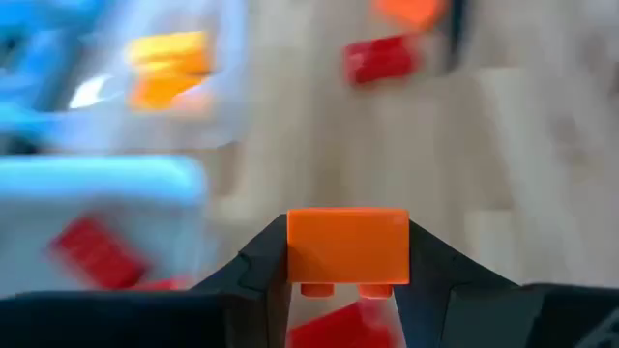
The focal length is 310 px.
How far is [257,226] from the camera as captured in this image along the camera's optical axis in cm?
23.5

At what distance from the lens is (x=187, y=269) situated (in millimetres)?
219

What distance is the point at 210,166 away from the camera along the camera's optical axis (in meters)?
0.258

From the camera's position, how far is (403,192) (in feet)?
0.790

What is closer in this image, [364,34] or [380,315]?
[380,315]

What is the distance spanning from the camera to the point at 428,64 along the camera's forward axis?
0.297 metres

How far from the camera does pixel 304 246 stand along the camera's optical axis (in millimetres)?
79

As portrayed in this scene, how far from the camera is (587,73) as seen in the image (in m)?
0.281

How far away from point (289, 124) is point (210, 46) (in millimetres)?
129

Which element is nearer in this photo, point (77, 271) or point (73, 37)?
point (77, 271)

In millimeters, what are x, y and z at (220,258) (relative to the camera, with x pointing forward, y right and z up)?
(223, -65, -58)

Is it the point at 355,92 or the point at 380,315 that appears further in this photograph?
the point at 355,92

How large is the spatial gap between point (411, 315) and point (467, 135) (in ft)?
0.722

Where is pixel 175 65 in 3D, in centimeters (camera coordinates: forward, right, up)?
(28.5, -12.5, 10.2)

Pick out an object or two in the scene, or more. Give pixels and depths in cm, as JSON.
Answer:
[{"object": "orange-red block", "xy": [349, 246], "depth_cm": 7.8}]

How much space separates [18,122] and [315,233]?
302 millimetres

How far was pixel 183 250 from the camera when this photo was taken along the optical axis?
224 mm

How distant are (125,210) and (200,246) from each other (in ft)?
0.224
